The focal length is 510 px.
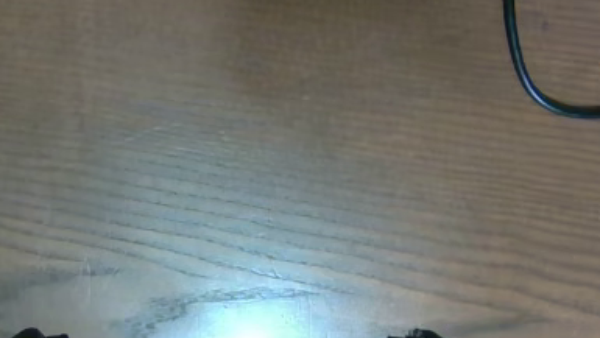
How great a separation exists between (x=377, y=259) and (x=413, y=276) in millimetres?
21

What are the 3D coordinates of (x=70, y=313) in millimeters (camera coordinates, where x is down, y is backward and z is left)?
(77, -253, 122)

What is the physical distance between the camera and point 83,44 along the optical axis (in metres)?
0.237

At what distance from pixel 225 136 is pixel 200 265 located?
68 millimetres

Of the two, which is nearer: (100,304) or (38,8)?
(38,8)

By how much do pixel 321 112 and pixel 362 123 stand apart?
21 millimetres

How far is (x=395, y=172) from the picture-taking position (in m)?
0.260

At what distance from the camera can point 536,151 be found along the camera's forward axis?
265mm

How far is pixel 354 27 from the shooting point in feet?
0.816

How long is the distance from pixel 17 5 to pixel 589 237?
30.6cm

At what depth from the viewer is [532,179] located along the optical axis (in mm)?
267

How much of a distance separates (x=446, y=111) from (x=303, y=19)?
0.082 metres

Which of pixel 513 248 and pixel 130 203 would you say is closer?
pixel 130 203

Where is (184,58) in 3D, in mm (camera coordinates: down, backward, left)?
(-54, -243, 56)

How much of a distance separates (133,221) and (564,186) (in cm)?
21.6

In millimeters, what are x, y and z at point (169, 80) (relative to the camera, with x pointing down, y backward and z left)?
(-44, -243, 64)

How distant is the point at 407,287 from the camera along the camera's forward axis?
0.268 m

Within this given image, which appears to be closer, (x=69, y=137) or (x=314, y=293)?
(x=69, y=137)

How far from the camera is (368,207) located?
0.856 ft

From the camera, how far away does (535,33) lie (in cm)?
25.7

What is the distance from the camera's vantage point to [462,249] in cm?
26.8
